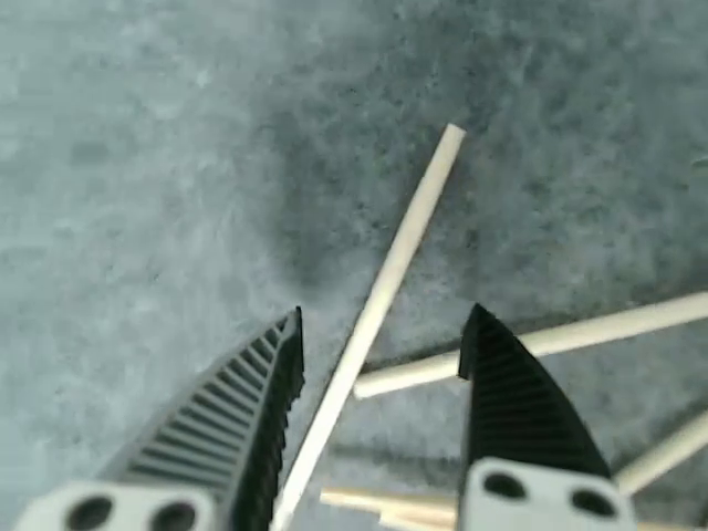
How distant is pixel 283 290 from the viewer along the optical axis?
0.143 m

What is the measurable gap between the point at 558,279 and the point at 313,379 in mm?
74

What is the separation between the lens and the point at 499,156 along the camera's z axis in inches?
5.06

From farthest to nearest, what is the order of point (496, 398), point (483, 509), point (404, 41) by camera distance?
point (404, 41) > point (496, 398) > point (483, 509)

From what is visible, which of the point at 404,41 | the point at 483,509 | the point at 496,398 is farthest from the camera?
the point at 404,41

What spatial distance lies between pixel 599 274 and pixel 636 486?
0.065 m

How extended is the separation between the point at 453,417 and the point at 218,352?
0.236ft

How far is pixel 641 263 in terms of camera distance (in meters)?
0.130

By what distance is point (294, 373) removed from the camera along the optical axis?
119 mm

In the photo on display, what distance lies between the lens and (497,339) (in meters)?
0.112

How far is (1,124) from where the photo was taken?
0.137 meters

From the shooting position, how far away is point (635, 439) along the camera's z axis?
14.3 centimetres

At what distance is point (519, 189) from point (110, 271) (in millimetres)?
118

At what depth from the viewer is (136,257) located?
146mm

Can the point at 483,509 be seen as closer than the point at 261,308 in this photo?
Yes

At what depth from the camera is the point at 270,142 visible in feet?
0.439

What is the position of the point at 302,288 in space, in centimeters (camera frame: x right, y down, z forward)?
(-1.4, 0.5, 14.2)

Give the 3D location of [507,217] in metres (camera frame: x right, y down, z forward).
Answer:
(0.040, -0.014, 0.130)

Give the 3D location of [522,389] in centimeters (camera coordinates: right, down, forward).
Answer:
(3.3, 2.3, 9.7)

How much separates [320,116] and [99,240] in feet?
0.243

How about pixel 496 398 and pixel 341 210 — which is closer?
pixel 496 398

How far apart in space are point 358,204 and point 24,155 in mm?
94
